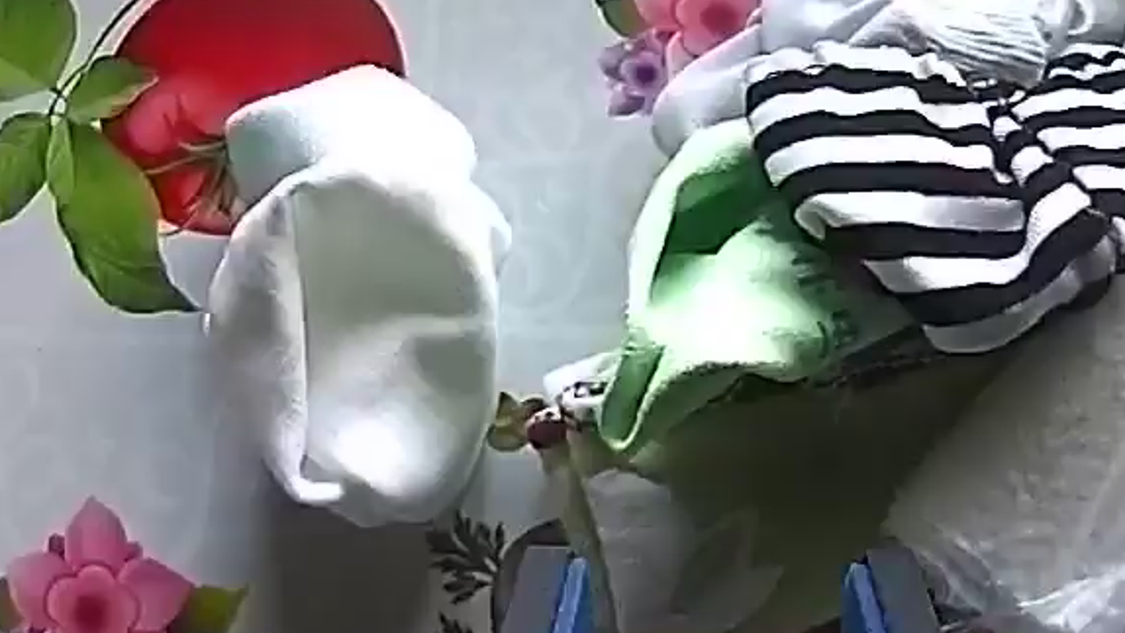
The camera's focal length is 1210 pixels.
The white sock at (x=349, y=314) and the black-and-white striped sock at (x=992, y=208) sit about 10.1 cm from each other.
The width across the white sock at (x=349, y=314) works out to 4.5 cm.
The white towel at (x=1080, y=483) has a depth from the camera of 18.5 cm.
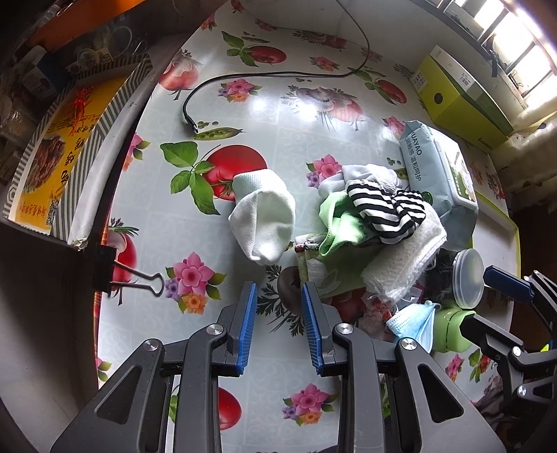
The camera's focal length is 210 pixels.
The white sock at (x=261, y=219) and the green cloth at (x=339, y=214) sit about 6.1 cm from each other.
The green cloth at (x=339, y=214) has a depth from the camera of 16.2 cm.
